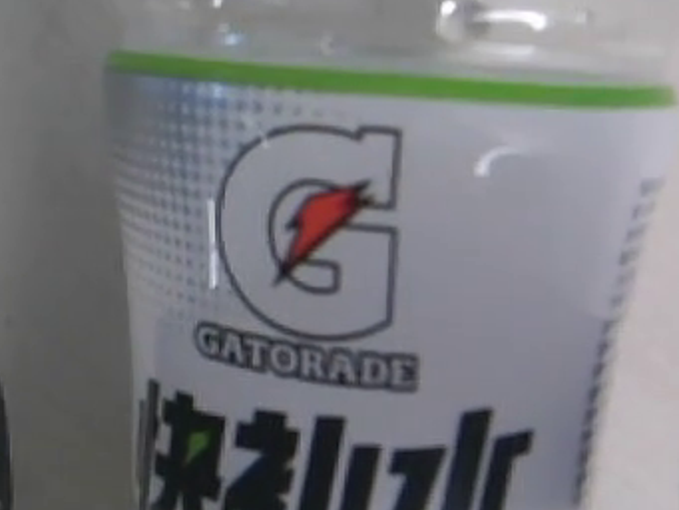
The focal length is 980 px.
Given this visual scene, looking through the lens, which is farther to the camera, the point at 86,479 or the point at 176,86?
the point at 86,479

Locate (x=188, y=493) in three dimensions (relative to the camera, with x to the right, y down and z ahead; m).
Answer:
(-0.016, 0.026, 0.109)

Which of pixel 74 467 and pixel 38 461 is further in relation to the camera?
pixel 74 467

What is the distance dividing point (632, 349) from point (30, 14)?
0.383ft

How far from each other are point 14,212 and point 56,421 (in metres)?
0.04

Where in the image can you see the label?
(371,389)

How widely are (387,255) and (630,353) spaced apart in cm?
9.1

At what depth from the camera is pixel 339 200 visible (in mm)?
96

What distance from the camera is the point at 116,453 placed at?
17.5 centimetres

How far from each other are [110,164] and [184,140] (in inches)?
2.67

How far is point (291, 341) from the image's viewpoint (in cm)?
10.0

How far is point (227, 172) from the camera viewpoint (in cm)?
9.8

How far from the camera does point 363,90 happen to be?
0.10m

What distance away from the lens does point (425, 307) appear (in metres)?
0.10

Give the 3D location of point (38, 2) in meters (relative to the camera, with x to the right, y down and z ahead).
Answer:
(-0.049, -0.041, 0.157)

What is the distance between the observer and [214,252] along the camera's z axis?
0.10 m

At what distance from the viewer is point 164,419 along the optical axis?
0.11 m
